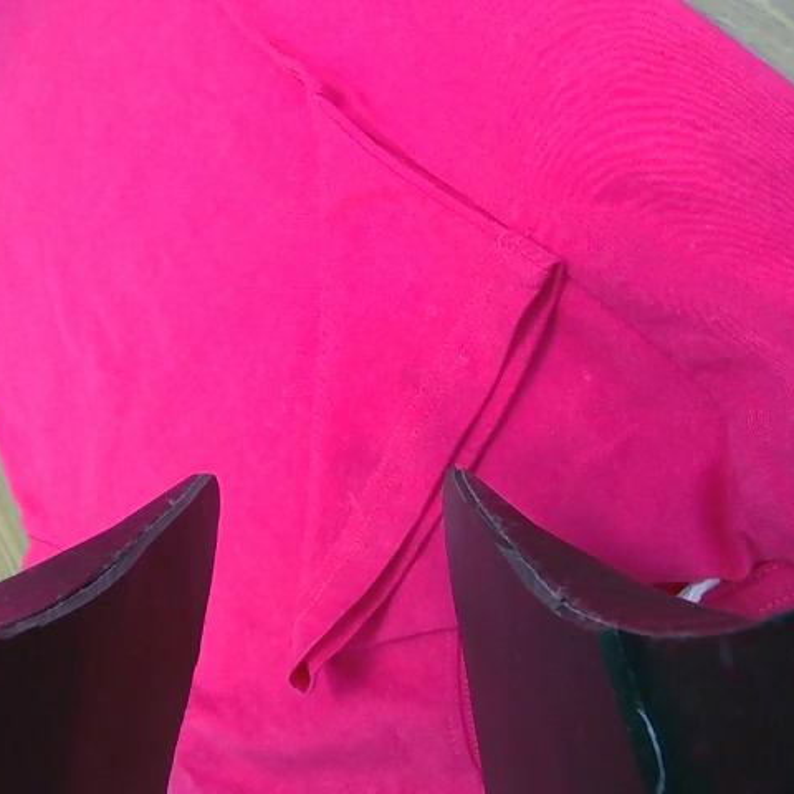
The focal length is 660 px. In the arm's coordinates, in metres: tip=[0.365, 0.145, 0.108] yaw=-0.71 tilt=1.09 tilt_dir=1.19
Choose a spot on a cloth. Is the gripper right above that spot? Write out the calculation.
Cloth: at (313, 252)
Going straight down, the gripper lands at: (460, 482)
Error right in the picture: about -0.057 m
Error up in the picture: about 0.088 m
Picture right, in the arm's axes = (cos(yaw), sin(yaw)) = (cos(-0.71), sin(-0.71)) = (0.758, -0.652)
Picture up, in the arm's axes = (-sin(yaw), cos(yaw)) = (0.652, 0.758)
Move = error right * picture right + error up * picture up = -0.057 * (0.758, -0.652) + 0.088 * (0.652, 0.758) = (0.014, 0.104) m
New position = tip + move = (0.365, 0.145) + (0.014, 0.104) = (0.379, 0.249) m
Length of the move = sqrt(0.014^2 + 0.104^2) = 0.105 m
Lined up (within 0.02 m)? 0.105 >= 0.02, so no
